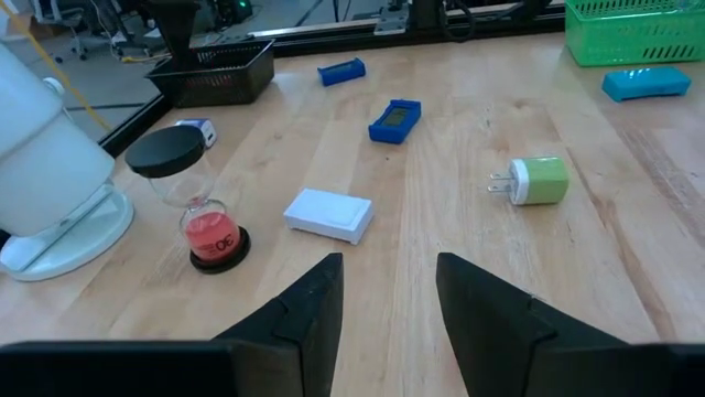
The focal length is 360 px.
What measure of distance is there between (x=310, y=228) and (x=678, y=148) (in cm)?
30.5

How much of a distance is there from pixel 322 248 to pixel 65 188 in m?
0.196

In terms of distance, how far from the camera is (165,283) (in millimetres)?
259

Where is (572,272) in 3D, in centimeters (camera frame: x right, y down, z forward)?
(13.3, 4.3, 21.7)

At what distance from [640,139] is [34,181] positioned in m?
0.475

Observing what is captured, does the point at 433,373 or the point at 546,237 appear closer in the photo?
the point at 433,373

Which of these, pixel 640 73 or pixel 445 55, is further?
pixel 445 55

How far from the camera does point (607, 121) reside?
0.331m

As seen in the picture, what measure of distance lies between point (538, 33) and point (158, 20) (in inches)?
20.05

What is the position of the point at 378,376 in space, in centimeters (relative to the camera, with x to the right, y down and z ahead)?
(1.2, 9.2, 18.8)

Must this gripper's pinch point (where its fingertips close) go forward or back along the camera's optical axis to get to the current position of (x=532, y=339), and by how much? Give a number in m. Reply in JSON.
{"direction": "back", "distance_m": 0.051}

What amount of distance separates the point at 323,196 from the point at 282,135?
0.499 feet

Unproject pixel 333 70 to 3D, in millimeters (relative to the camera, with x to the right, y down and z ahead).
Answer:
(-30, -180, 485)

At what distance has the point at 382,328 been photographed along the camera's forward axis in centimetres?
20.8

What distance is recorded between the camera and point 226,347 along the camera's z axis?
0.115ft

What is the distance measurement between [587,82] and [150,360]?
0.476 meters

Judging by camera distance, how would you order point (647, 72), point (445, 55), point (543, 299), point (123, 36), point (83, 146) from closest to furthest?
point (543, 299) → point (83, 146) → point (647, 72) → point (445, 55) → point (123, 36)

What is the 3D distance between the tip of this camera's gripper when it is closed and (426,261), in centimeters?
13.7

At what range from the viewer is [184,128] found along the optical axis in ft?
0.735

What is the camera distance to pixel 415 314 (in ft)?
0.695

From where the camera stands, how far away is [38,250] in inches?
11.30

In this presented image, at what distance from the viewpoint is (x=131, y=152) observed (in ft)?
0.684

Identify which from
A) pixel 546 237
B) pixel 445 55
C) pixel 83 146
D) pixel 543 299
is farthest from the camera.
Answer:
pixel 445 55

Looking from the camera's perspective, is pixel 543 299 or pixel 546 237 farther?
pixel 546 237

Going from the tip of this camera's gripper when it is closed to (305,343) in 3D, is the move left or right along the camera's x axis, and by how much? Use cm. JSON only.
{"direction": "left", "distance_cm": 1.9}

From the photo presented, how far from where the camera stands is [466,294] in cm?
8.3

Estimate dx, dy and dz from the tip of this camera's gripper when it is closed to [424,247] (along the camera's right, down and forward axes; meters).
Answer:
(0.038, 0.012, 0.140)
